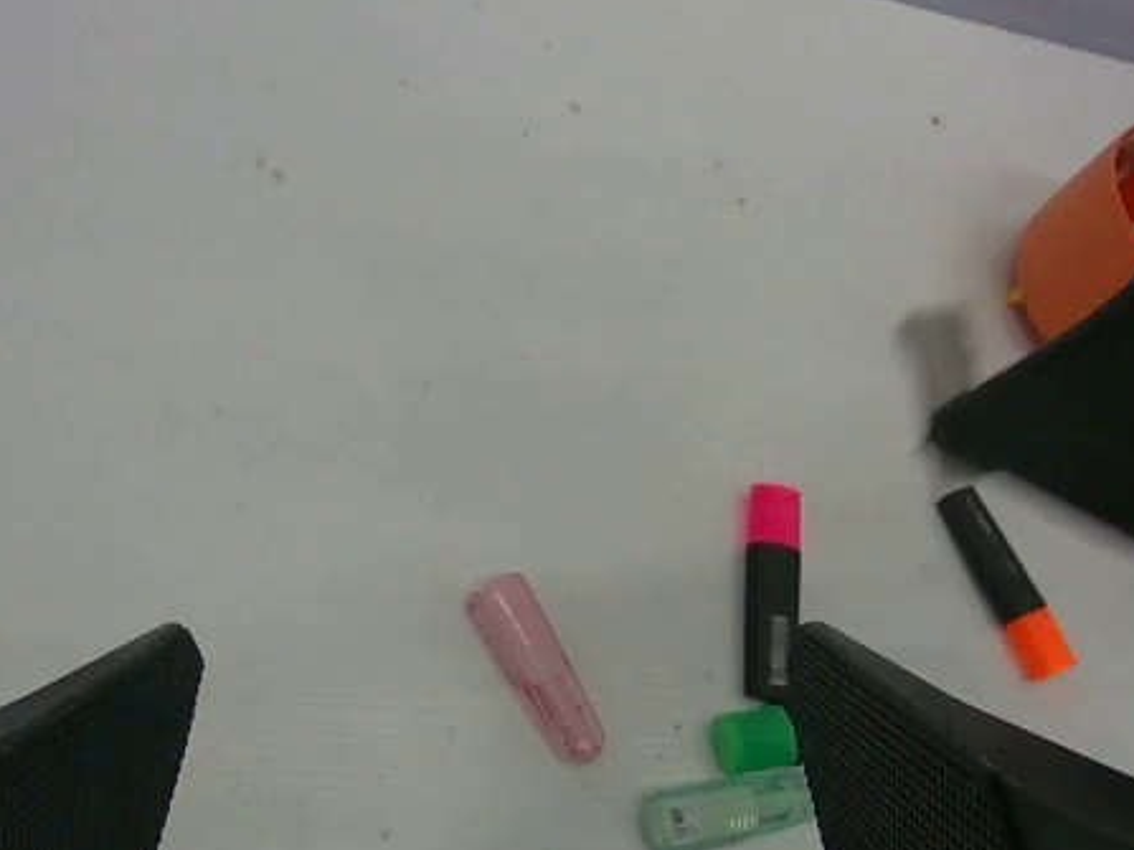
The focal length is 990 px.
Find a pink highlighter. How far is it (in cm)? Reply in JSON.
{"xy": [506, 610], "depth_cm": 41.9}
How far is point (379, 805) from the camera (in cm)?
38.1
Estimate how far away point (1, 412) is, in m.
0.393
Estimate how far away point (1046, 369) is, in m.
0.217
